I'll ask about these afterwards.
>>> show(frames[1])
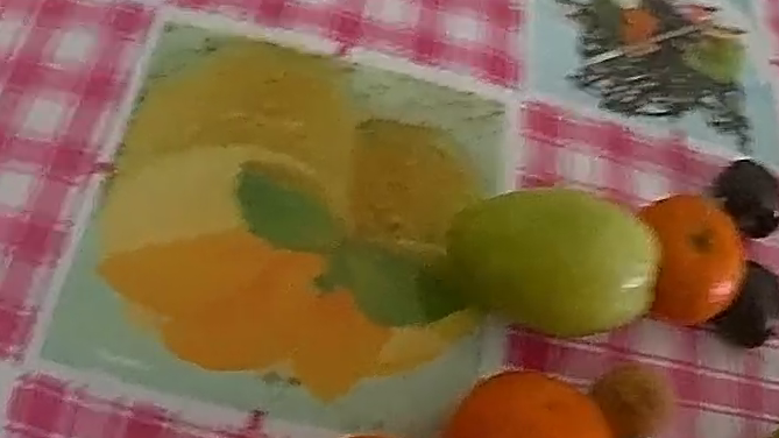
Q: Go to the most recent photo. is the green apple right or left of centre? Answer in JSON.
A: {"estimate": "right"}
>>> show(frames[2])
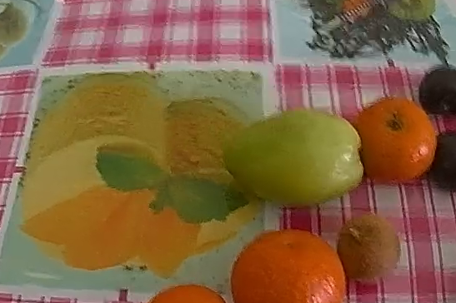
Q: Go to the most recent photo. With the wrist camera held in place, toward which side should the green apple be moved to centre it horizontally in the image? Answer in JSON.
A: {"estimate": "left"}
